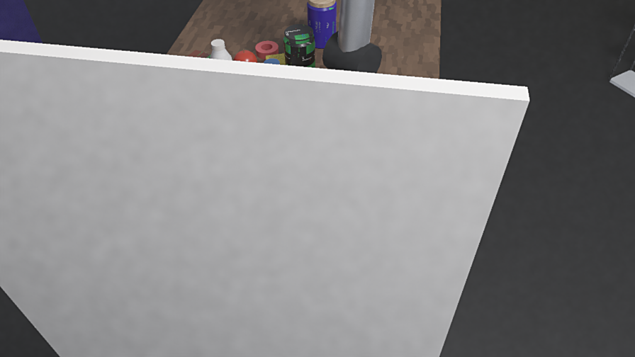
From the camera's viewpoint, the farther of the spot at pixel x=444, y=159 and the jar near x=299, y=46 is the jar near x=299, y=46.
From the camera's viewpoint, the closer of the spot at pixel x=310, y=59 and the spot at pixel x=9, y=79 is the spot at pixel x=9, y=79.
The spot at pixel x=310, y=8 is more remote from the camera than the spot at pixel x=361, y=20 by 13 inches.
